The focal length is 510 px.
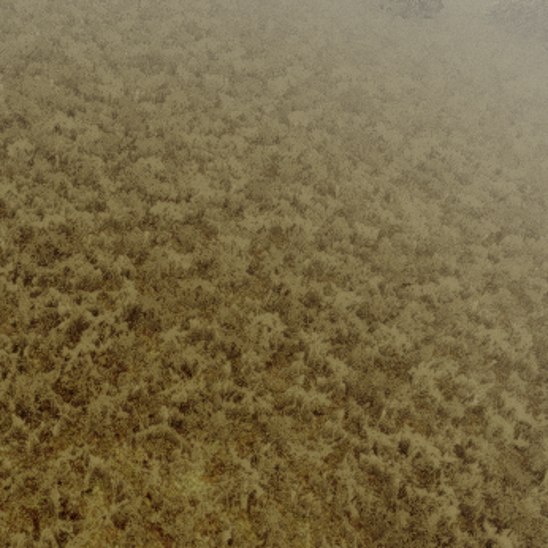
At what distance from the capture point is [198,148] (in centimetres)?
1120

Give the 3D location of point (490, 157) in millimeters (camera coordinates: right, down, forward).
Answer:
(5934, -3366, 14800)

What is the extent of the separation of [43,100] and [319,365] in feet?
26.8

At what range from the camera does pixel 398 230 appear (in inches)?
459

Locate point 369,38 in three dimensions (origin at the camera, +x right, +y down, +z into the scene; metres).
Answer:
(3.74, -9.28, 19.35)

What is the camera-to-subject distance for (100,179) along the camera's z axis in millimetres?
9088

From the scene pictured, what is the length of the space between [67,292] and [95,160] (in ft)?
9.31

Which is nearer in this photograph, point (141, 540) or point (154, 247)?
point (141, 540)

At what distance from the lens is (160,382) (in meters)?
7.40

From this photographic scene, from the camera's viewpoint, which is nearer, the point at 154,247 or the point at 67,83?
the point at 154,247

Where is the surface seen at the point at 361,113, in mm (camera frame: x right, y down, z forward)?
(2470, -4652, 14419)

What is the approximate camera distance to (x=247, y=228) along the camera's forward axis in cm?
943

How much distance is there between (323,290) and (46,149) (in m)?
6.06

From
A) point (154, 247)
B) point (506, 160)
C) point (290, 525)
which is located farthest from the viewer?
point (506, 160)

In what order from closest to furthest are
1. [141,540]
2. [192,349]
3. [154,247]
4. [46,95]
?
[141,540] < [192,349] < [154,247] < [46,95]

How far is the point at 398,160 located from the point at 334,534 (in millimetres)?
8749

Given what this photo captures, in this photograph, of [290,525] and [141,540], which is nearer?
[141,540]

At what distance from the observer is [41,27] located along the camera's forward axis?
43.6 feet

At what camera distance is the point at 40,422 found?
255 inches

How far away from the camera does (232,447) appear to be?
7.16 m

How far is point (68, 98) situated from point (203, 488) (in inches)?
340

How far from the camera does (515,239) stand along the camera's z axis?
1189 centimetres

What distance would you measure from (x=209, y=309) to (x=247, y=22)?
41.4 ft
